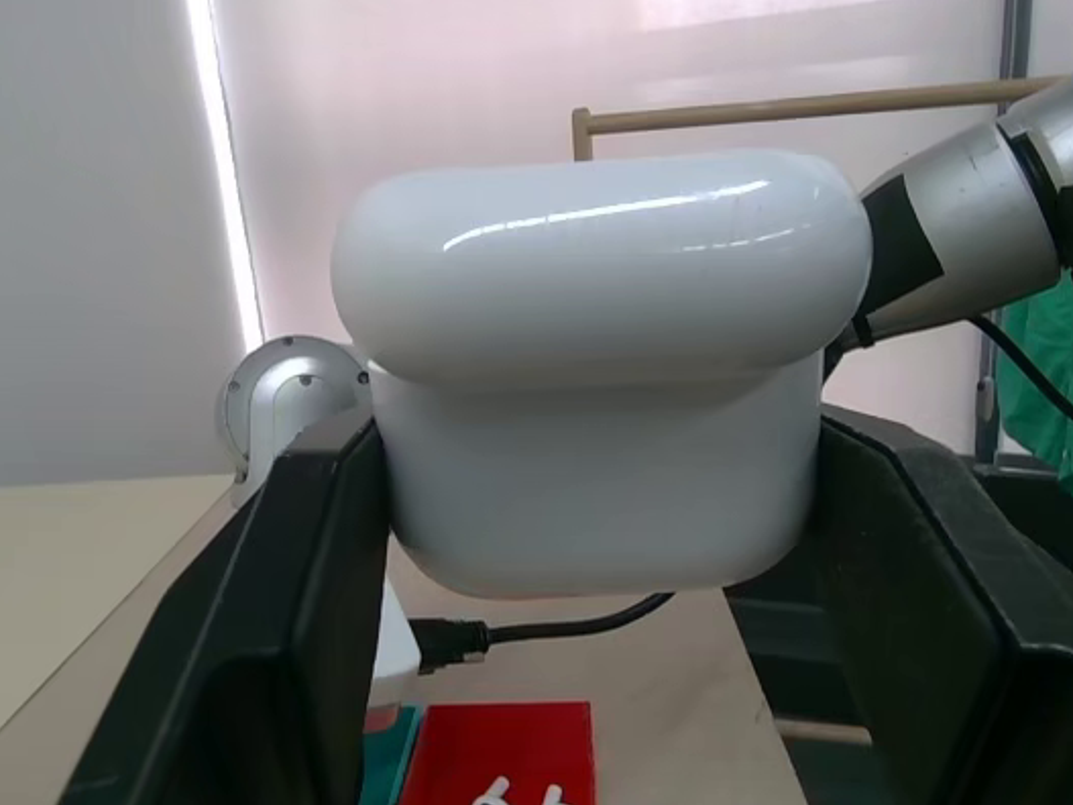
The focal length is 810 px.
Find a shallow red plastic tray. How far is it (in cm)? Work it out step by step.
Location: (538, 744)
Edge pixels: (410, 770), (593, 770)
Size in the image = 593 - 410 = 183 px
Actual size ≈ 7.7 cm
Distance = focal length * actual size / size in the image = 810 * 7.7 / 183 = 34.1 cm
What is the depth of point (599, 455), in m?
0.085
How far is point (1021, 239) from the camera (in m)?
0.269
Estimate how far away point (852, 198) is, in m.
0.076
